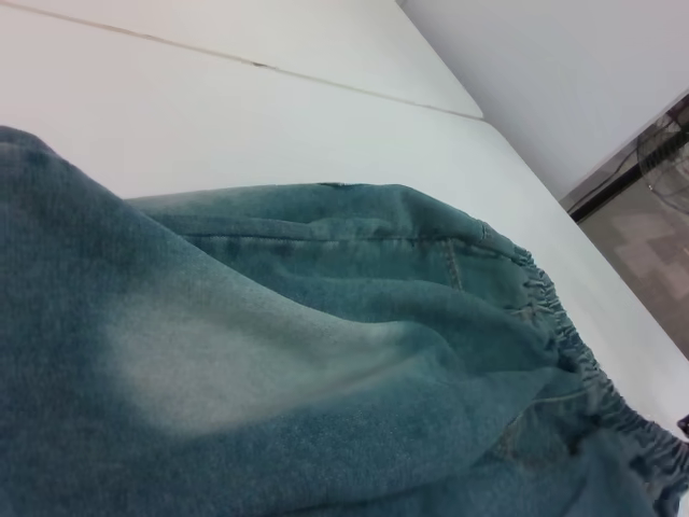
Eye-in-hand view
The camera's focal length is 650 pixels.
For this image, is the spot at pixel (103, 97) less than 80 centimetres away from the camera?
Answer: yes
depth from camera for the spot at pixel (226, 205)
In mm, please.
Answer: Roughly 341 millimetres from the viewpoint.
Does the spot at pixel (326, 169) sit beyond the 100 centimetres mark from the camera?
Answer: no
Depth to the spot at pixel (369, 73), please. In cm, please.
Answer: About 70.7 centimetres.
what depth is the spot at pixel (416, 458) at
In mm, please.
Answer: It's roughly 301 millimetres from the lens.
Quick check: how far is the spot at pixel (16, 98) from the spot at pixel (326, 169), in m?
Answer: It comes to 0.227 metres.
